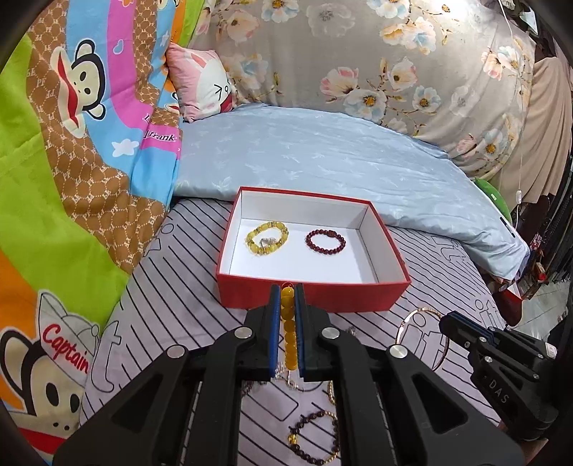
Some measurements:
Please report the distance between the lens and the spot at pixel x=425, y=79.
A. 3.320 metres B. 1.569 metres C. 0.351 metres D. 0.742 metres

D. 0.742 metres

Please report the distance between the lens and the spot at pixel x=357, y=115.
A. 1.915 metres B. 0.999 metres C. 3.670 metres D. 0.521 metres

B. 0.999 metres

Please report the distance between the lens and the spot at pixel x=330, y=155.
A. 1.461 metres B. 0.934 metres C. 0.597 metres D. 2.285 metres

C. 0.597 metres

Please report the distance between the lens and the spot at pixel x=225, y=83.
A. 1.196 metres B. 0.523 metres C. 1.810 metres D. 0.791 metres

D. 0.791 metres

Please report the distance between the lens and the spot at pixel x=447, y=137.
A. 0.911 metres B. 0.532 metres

A. 0.911 metres

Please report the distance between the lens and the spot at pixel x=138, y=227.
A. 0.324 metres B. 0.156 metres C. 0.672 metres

A. 0.324 metres

